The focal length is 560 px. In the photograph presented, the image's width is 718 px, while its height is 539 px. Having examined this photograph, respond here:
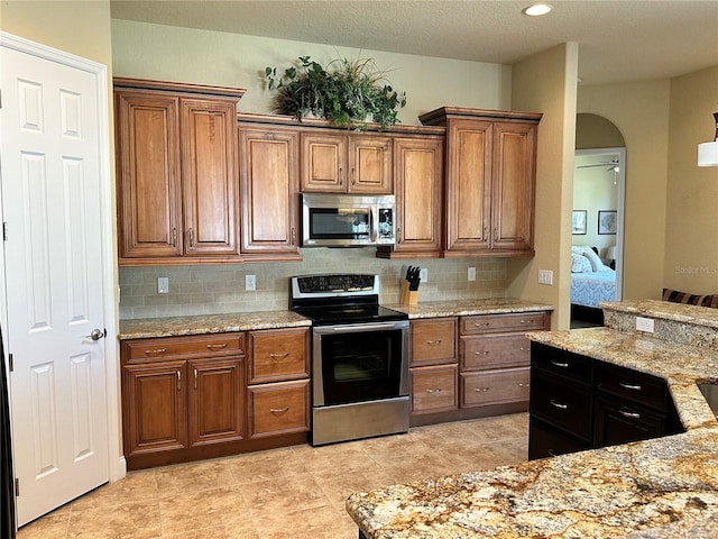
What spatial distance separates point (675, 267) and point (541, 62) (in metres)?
2.43

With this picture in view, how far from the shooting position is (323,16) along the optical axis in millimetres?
3791

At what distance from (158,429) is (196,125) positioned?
1.94 m

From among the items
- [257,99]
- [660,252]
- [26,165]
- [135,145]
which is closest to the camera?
[26,165]

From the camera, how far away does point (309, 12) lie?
147 inches

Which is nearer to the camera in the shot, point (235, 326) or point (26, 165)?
point (26, 165)

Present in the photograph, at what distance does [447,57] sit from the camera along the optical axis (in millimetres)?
4762

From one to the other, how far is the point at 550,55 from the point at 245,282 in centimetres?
302

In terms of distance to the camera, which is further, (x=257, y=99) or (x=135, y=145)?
(x=257, y=99)

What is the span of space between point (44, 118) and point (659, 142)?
530 cm

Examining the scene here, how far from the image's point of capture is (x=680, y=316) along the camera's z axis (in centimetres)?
285

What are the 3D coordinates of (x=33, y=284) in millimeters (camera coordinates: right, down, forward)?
(-1647, 77, 2848)

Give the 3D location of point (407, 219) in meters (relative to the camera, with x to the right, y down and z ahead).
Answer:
(0.38, -0.39, 4.38)

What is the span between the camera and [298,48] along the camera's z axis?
4305 mm

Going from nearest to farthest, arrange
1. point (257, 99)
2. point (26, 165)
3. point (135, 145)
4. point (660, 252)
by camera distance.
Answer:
point (26, 165)
point (135, 145)
point (257, 99)
point (660, 252)

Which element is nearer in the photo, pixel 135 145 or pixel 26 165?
pixel 26 165

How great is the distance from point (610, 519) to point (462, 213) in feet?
11.3

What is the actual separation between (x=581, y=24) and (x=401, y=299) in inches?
96.1

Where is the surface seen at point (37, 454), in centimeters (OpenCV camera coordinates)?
(-165, 95, 289)

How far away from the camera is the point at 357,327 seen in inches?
154

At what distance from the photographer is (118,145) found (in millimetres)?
3467

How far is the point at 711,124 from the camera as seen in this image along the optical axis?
504 centimetres

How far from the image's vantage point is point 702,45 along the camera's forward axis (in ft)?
14.5
